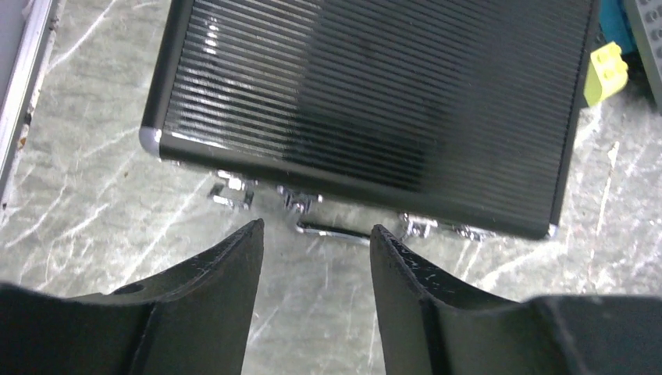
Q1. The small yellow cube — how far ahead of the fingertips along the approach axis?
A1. 7.9 inches

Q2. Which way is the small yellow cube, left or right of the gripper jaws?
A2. right

